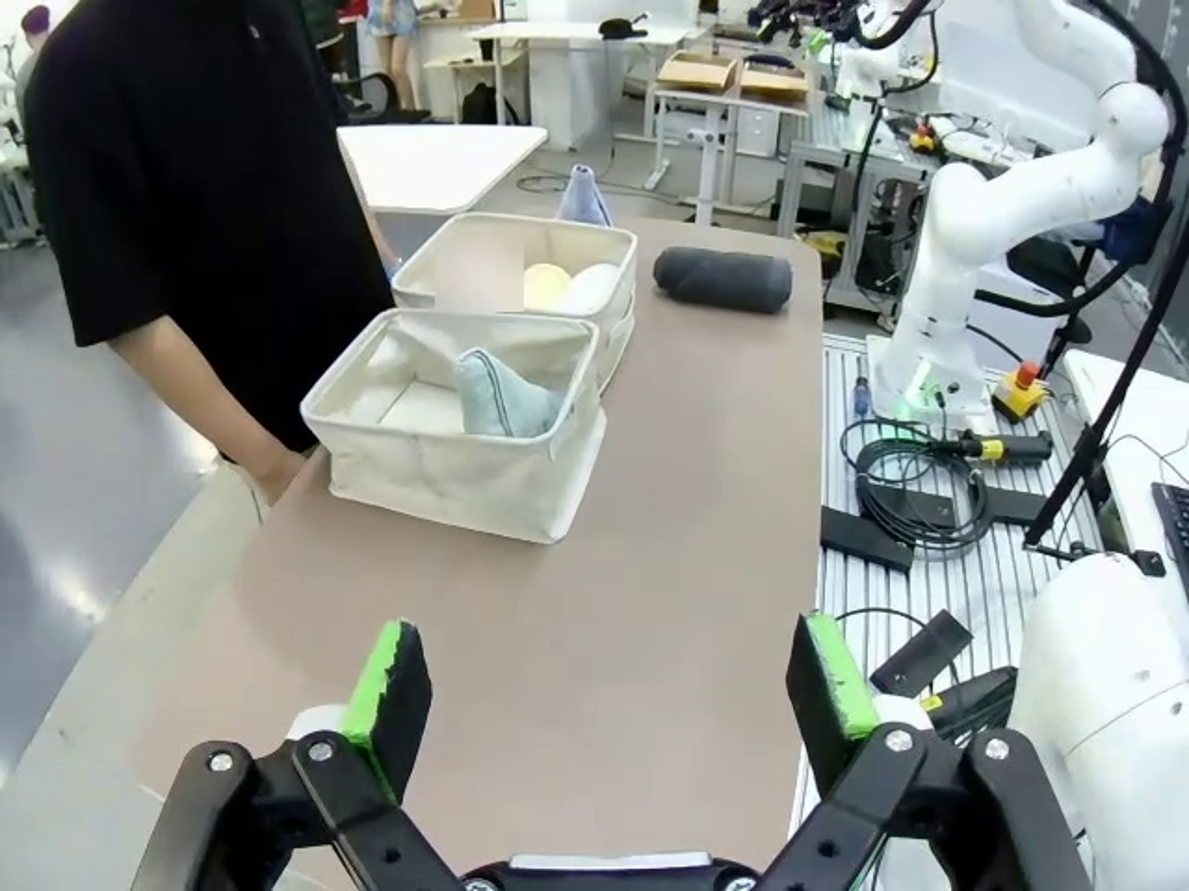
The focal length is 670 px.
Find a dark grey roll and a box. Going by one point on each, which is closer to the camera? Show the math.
Dark grey roll: at (749, 283), depth ≈ 96.4 cm
Box: at (385, 381), depth ≈ 82.2 cm
Depths: 82.2 < 96.4
Closer: box
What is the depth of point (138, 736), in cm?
50.3
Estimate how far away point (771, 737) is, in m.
0.53
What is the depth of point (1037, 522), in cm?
72.7
